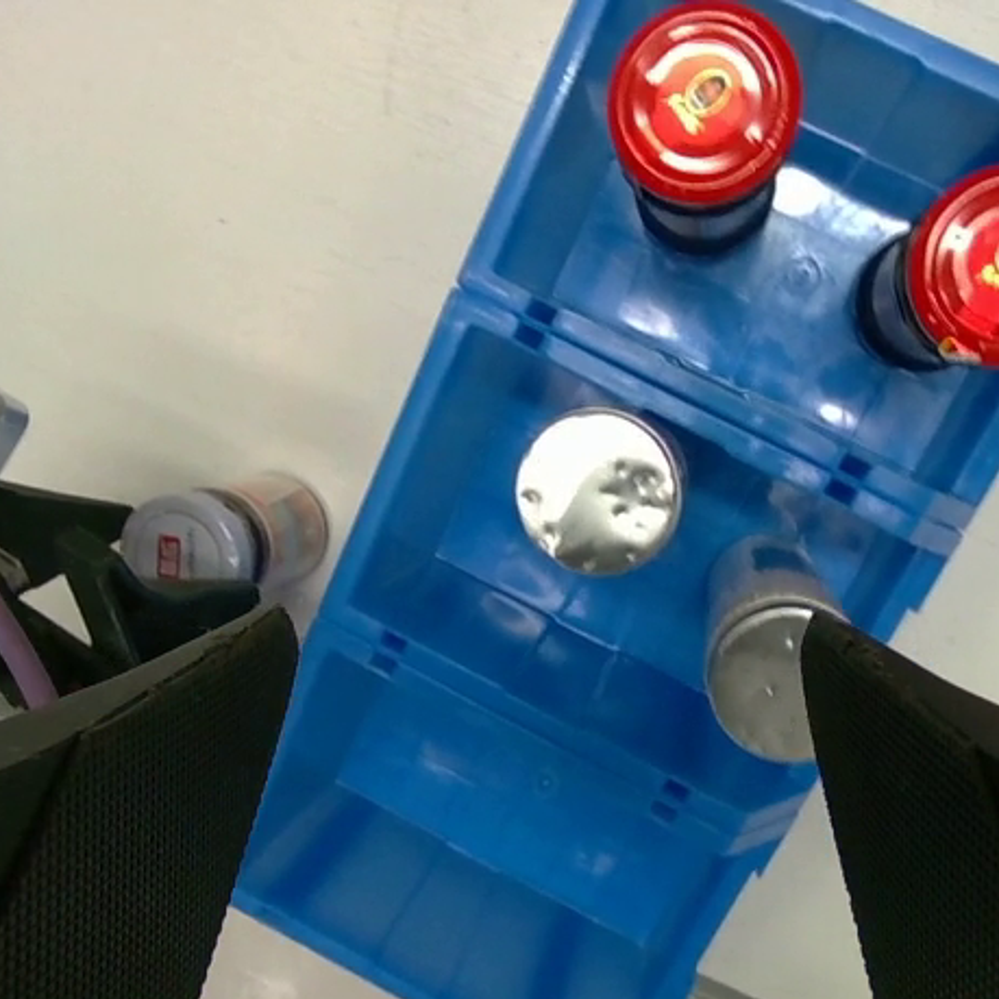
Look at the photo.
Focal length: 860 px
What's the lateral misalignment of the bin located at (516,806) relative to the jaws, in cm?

Left by 3.1cm

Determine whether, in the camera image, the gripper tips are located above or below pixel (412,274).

Below

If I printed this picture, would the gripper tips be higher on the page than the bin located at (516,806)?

Yes

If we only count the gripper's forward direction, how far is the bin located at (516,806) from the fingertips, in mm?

106mm

